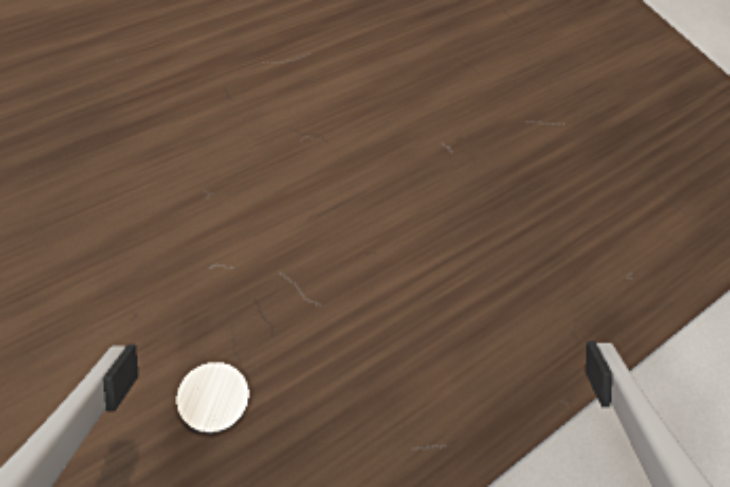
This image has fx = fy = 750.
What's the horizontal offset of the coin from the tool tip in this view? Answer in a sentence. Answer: The TCP must translate sideways to align with the coin, by 0.042 metres to the left.
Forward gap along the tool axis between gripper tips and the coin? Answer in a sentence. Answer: Only counting the approach direction, the coin is forward of the fingertip plane by 0.022 metres.
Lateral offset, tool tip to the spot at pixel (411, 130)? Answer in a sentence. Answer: The horizontal offset in the image from the tool tip to the spot at pixel (411, 130) is 0.013 metres to the right.
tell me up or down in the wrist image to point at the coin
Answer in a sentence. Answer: In the gripper's camera frame, the direction toward the coin is down.
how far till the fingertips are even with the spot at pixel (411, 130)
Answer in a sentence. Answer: The approach-axis offset between the TCP and the spot at pixel (411, 130) is 0.110 metres.
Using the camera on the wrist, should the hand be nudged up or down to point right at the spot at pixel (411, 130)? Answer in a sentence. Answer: In the wrist camera image, pointing straight at the spot at pixel (411, 130) requires the gripper to move up.
